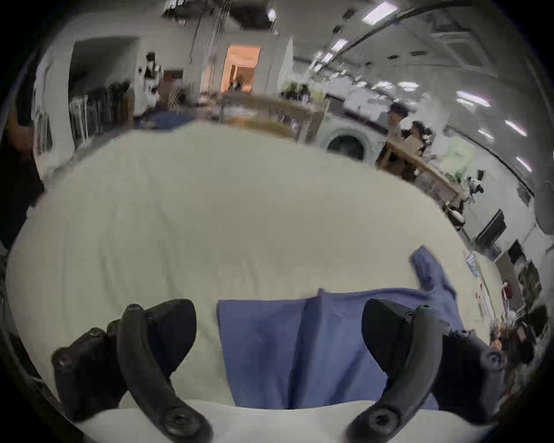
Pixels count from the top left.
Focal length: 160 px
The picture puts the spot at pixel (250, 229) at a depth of 28cm.
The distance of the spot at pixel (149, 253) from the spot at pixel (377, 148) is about 157cm.
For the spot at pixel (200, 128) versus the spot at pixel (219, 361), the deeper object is the spot at pixel (200, 128).
